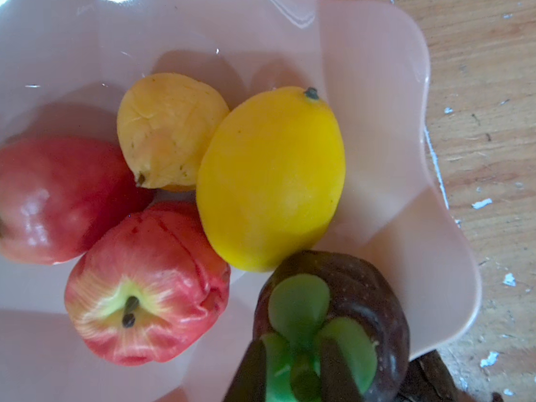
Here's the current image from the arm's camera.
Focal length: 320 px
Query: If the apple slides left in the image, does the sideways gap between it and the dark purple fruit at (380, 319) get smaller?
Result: no
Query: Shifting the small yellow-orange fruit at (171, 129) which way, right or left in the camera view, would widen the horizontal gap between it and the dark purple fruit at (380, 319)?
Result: left
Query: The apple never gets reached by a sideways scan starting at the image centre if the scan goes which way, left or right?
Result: right
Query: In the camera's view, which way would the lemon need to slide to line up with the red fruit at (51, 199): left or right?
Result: left
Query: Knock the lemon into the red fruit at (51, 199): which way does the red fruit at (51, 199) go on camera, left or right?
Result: left
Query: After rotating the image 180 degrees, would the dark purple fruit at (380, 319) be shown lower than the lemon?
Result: no
